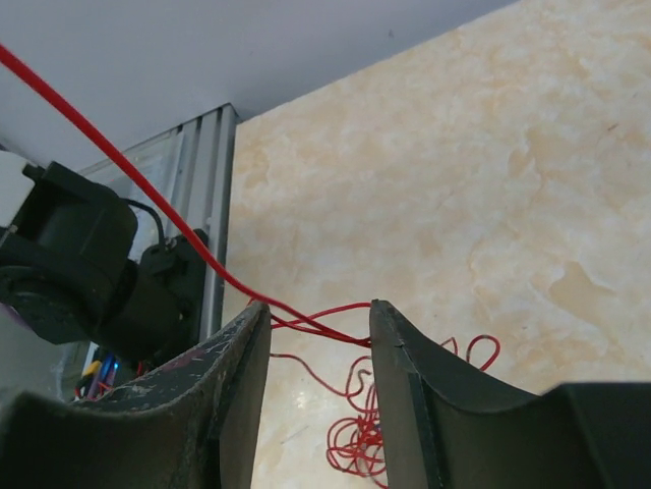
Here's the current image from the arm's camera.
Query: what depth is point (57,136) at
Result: 0.567 m
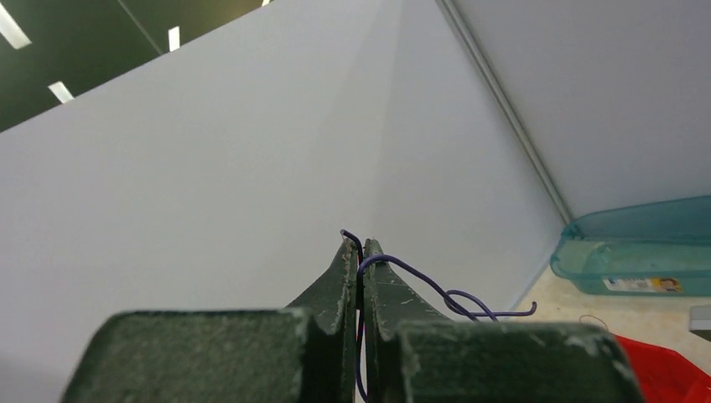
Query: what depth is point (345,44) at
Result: 0.817 m
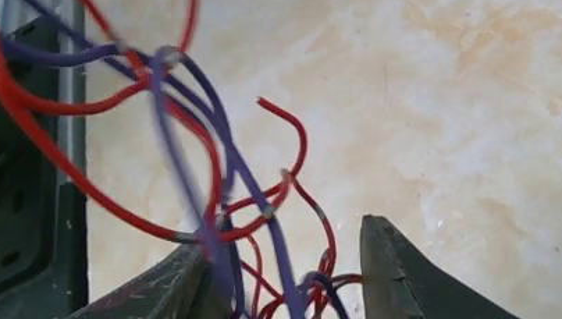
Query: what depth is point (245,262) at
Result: 0.243 m
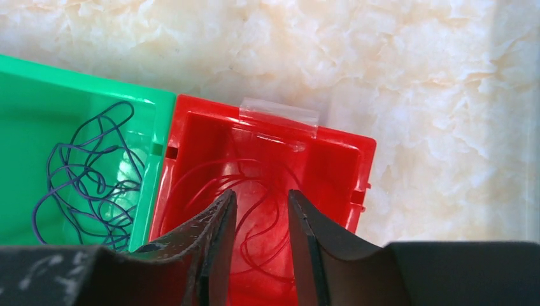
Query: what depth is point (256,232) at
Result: 0.242 m
